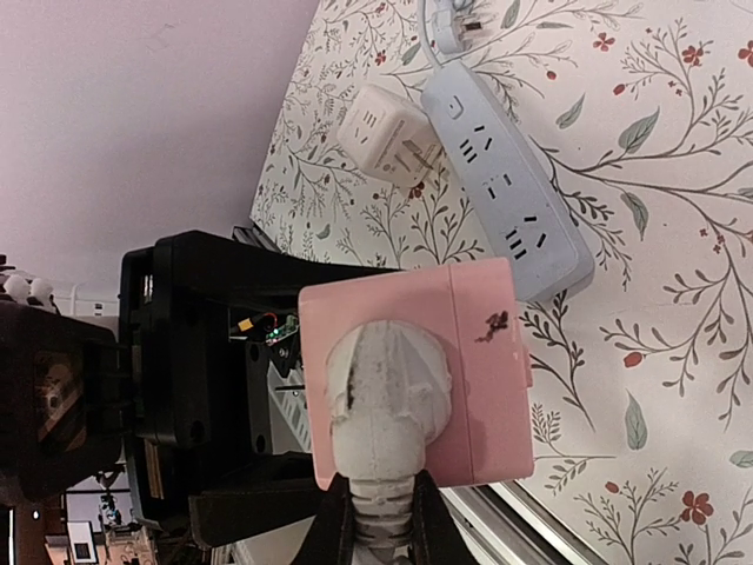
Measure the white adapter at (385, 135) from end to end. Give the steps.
Real size ~ 7.4 cm
Endpoints: (346, 116), (434, 160)
Size in the image = sqrt((434 - 346)**2 + (160 - 116)**2) = 98 px
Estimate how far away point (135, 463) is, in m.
0.11
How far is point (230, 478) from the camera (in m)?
0.13
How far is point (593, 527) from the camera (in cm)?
17.2
